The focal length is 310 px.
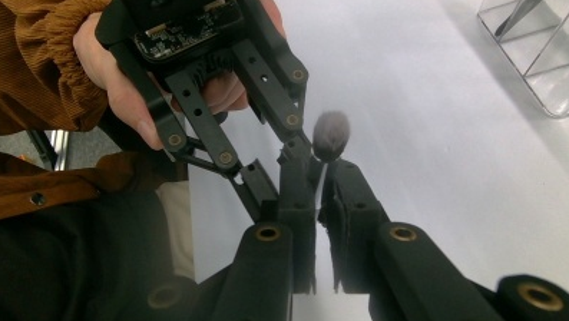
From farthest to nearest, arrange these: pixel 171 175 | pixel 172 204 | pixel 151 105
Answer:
pixel 171 175
pixel 172 204
pixel 151 105

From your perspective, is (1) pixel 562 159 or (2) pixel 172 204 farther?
(2) pixel 172 204

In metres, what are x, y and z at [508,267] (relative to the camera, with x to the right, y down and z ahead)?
(0.149, 0.071, 0.203)

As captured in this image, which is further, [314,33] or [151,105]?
[314,33]

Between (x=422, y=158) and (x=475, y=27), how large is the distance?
5.74 inches

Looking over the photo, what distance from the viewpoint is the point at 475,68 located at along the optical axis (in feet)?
0.887

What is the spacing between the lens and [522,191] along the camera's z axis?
0.220 m

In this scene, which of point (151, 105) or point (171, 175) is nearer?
point (151, 105)

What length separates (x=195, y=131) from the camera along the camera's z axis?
132mm

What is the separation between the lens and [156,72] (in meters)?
0.140

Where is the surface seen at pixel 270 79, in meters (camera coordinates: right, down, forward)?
(-0.006, -0.037, 0.142)

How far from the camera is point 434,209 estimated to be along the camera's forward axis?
0.749 ft

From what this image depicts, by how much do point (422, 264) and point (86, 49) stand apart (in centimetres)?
20.3

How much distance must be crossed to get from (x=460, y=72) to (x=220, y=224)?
0.247m

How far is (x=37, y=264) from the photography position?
0.920 feet

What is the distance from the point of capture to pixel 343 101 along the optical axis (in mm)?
286

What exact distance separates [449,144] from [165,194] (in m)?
0.336

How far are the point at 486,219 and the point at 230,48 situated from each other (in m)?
0.207

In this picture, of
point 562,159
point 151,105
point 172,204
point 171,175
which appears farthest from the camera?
point 171,175

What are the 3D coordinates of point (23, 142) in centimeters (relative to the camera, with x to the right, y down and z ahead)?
(-112.6, -7.7, 135.0)

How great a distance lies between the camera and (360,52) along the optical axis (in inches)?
12.01

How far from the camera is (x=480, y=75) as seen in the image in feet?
0.874
